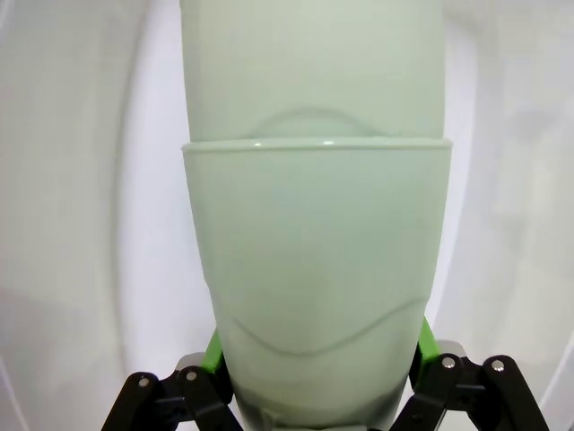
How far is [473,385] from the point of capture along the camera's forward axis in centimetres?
8.1

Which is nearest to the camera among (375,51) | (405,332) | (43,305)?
(375,51)

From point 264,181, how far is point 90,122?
0.242 meters

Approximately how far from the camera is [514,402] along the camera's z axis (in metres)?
0.065

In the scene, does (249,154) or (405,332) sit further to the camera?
(405,332)

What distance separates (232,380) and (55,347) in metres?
0.282

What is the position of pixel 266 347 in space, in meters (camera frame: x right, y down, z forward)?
(-0.005, 0.033, 0.080)

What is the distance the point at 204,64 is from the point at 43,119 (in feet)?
0.807

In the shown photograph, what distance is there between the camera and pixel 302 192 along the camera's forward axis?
2.46 inches

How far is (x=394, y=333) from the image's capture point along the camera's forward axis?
0.267 feet

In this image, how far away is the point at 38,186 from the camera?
0.222 meters

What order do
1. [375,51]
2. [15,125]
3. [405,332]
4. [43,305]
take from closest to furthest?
[375,51], [405,332], [15,125], [43,305]

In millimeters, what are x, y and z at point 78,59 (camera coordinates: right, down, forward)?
(-180, -139, 214)

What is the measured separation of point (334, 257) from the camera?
2.67 inches

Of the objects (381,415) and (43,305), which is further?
(43,305)

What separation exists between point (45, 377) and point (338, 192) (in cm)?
36.7

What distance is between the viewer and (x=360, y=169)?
0.061 meters

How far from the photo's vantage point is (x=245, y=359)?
0.283 feet

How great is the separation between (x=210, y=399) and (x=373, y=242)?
0.065 m

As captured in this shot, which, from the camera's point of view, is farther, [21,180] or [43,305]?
[43,305]

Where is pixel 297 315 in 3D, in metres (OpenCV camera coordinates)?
(0.002, 0.022, 0.074)

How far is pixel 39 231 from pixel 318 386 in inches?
11.02

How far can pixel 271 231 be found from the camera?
6.7 centimetres
